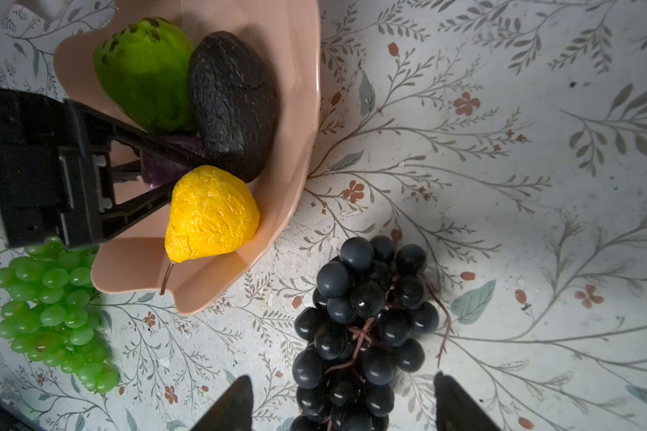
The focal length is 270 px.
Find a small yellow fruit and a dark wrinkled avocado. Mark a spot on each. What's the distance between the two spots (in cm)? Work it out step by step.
Small yellow fruit: pixel (216, 216), depth ≈ 16.3 cm
Dark wrinkled avocado: pixel (232, 81), depth ≈ 17.2 cm
Offset across the image ≈ 8.0 cm
Depth offset = 17.2 - 16.3 = 0.9 cm
Straight-line distance = √(offset across the image² + depth offset²) = √(8.0² + 0.9²) = 8.1 cm
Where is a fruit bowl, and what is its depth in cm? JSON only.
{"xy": [277, 26], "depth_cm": 18.5}
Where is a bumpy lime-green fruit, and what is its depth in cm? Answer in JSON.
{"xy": [140, 59], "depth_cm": 17.8}
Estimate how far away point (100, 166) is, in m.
0.13
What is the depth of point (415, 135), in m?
0.19
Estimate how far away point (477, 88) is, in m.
0.17
